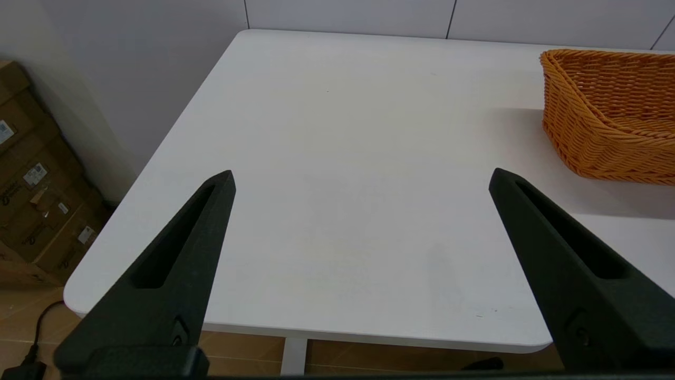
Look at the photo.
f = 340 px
Is distance camera to point (x=142, y=182) smaller than 200 millimetres? (yes/no)
No
Is distance camera to point (x=629, y=231) smaller than 200 millimetres? (yes/no)
No
Is distance camera to point (x=186, y=28) smaller than 1700 millimetres? (yes/no)
Yes
